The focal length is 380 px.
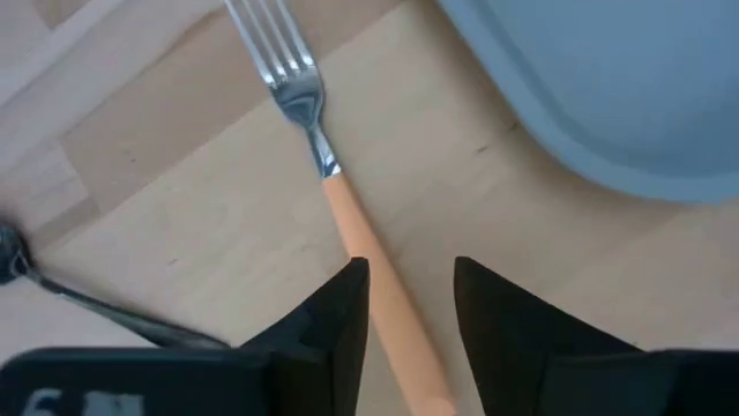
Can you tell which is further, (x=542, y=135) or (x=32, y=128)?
(x=32, y=128)

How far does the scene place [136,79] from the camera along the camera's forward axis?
0.189 m

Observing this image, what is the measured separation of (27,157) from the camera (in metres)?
0.191

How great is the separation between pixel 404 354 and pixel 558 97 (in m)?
0.135

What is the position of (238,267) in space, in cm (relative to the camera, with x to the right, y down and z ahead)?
(-6.6, 2.7, 18.3)

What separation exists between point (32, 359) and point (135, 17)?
0.693ft

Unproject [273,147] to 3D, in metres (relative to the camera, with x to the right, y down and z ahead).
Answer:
(-0.049, -0.032, 0.183)

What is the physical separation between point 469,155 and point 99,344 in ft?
0.665

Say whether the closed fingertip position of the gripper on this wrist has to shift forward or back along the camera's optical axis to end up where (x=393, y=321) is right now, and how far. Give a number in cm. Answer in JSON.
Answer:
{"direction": "forward", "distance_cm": 6.4}

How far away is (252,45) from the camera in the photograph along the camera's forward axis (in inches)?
7.25

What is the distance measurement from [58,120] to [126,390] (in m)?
0.216

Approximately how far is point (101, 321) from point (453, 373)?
17.5 cm

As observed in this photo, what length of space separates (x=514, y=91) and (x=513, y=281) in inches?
3.30

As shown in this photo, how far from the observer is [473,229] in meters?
0.171

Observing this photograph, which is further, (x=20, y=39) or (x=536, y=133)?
(x=20, y=39)

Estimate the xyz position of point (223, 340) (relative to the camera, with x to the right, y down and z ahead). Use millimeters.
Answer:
(-73, 63, 182)

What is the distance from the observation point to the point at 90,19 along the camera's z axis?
191 millimetres

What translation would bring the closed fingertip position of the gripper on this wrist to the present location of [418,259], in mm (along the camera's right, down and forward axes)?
(11, 3, 65)

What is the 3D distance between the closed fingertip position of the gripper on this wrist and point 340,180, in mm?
77

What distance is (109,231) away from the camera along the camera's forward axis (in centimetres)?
18.7

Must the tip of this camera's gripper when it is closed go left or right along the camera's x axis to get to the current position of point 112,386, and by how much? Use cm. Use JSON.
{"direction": "left", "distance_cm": 3.6}

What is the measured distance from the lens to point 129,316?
18.2 cm

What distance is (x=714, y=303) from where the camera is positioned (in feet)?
0.541

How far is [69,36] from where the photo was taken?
0.628ft
